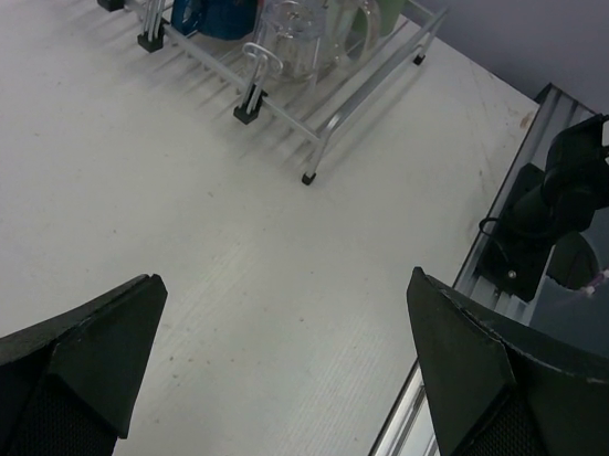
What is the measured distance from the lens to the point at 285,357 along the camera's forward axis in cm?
39.8

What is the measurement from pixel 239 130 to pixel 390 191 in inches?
7.61

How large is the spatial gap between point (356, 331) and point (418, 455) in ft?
0.403

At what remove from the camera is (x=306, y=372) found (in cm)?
39.6

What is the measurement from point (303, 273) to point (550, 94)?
532mm

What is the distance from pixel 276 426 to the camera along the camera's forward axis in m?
0.369

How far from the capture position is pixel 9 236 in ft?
1.261

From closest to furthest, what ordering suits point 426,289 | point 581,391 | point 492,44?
point 581,391, point 426,289, point 492,44

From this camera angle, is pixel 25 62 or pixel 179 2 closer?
pixel 179 2

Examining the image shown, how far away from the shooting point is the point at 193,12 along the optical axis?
1.523ft

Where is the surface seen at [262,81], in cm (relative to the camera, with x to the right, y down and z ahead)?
(-4.1, -14.3, 41.8)

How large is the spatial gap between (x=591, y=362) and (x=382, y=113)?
53.7cm

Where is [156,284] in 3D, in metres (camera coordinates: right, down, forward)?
(-0.052, 0.020, 0.150)

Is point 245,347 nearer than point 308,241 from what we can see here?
Yes

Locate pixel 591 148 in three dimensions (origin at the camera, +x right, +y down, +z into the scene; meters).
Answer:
(0.271, -0.075, 0.403)

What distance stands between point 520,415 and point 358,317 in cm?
35.8

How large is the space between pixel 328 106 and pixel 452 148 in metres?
0.177

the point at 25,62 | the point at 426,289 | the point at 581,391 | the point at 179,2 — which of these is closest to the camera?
the point at 581,391

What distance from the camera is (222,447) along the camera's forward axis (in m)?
0.352

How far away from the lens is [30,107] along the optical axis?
44.9cm

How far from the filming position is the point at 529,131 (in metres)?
0.634

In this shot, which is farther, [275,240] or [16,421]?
[275,240]

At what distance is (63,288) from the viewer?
14.80 inches
